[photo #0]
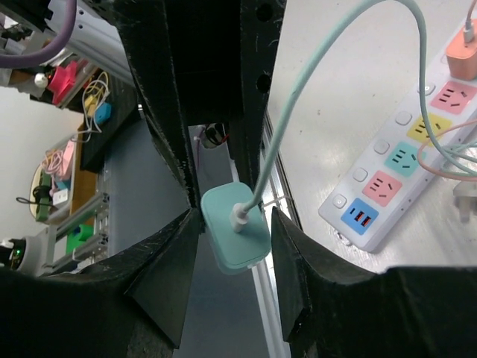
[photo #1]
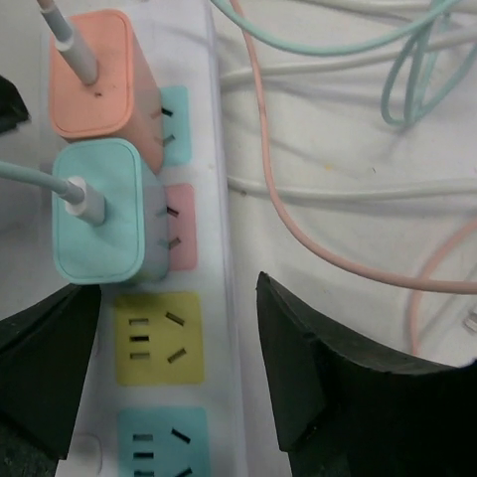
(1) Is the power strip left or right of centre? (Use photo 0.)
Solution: Right
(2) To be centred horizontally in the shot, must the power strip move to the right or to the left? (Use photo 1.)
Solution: Right
